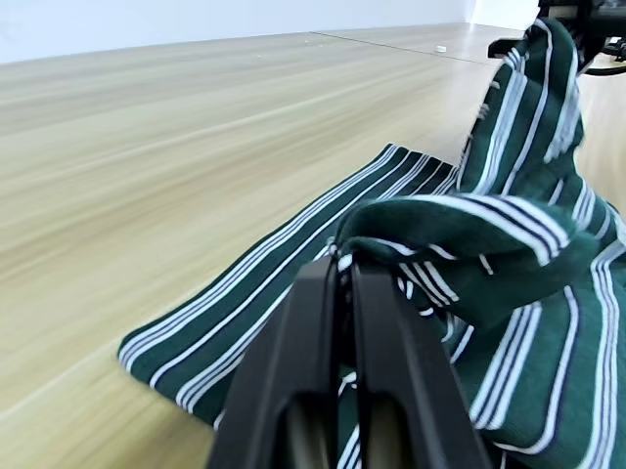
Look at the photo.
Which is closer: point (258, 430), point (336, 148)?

Point (258, 430).

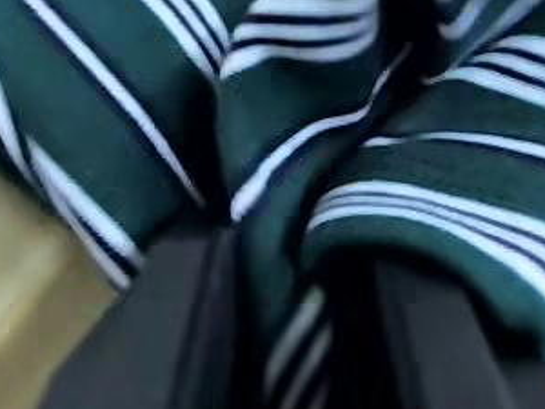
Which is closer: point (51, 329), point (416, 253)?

Point (416, 253).

